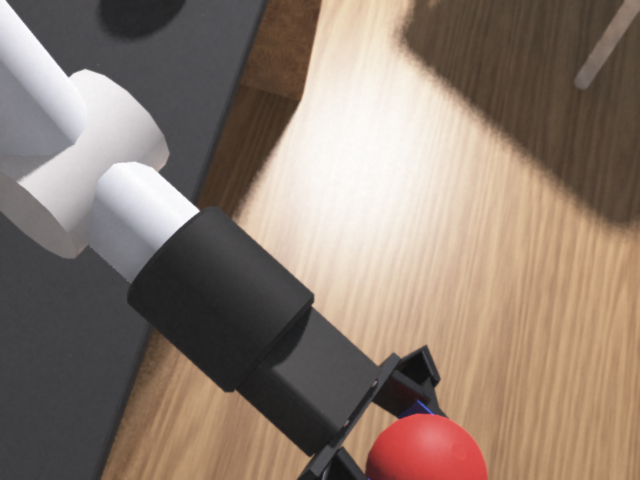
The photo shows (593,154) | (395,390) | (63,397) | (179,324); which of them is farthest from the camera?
(593,154)

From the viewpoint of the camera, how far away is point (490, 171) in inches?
62.79

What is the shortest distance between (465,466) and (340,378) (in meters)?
0.08

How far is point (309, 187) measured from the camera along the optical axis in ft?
5.03

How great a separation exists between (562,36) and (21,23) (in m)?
1.46

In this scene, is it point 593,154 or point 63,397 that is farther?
point 593,154

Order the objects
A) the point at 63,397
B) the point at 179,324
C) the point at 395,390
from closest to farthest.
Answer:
the point at 179,324
the point at 395,390
the point at 63,397

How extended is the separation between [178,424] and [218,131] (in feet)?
2.39

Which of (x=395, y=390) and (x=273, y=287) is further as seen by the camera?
(x=395, y=390)

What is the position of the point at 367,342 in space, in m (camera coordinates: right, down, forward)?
(0.073, 0.159, 1.428)

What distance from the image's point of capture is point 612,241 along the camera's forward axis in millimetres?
1566

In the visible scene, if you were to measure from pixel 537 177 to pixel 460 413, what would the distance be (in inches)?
17.89

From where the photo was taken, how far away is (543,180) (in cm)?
160.1

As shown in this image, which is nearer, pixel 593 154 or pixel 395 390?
pixel 395 390

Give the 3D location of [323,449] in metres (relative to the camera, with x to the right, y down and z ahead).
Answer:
(0.002, 0.104, 0.459)

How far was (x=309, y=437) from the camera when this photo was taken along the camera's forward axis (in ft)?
1.54

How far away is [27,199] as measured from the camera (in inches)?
18.23

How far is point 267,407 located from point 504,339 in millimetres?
1038

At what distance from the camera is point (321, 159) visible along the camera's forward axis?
1561 mm

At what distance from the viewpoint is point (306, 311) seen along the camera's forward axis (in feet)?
1.64

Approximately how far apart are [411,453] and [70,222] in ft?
0.68

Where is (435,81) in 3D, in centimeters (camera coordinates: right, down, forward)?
(20.8, -28.6, 166.4)

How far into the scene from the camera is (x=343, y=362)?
490 mm
